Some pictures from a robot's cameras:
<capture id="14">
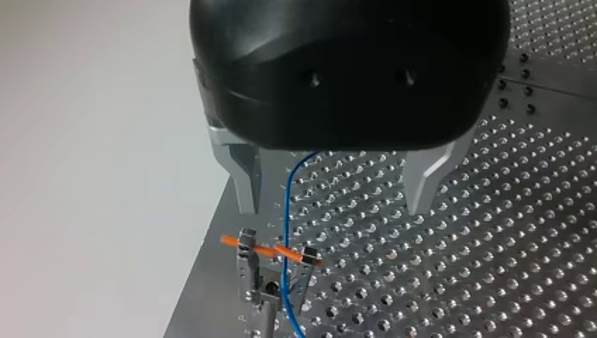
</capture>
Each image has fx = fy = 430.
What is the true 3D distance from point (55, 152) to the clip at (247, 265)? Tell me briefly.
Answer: About 29.0 cm.
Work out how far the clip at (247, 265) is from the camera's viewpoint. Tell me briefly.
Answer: About 18.1 cm.
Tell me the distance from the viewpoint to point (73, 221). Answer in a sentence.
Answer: I'd say 34.6 cm.
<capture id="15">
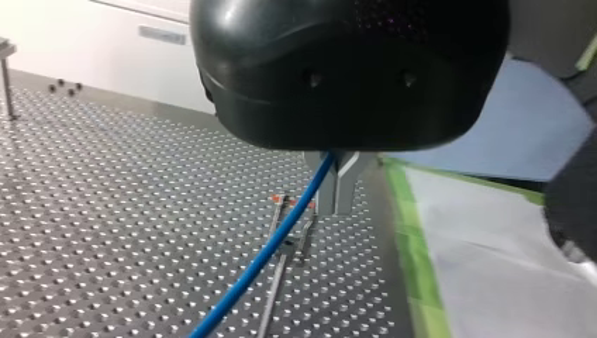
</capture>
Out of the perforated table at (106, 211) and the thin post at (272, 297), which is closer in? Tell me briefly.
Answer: Looks like the thin post.
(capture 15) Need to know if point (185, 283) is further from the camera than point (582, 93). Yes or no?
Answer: No
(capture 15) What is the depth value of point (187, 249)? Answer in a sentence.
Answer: The depth is 46.3 cm.
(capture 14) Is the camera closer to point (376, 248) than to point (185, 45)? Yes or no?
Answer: Yes
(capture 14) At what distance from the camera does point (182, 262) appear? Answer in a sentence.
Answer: It's about 33.5 cm away.
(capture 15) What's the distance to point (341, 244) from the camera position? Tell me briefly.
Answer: About 53.6 cm.
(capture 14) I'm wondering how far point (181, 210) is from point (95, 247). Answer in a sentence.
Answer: It's about 7.0 cm.
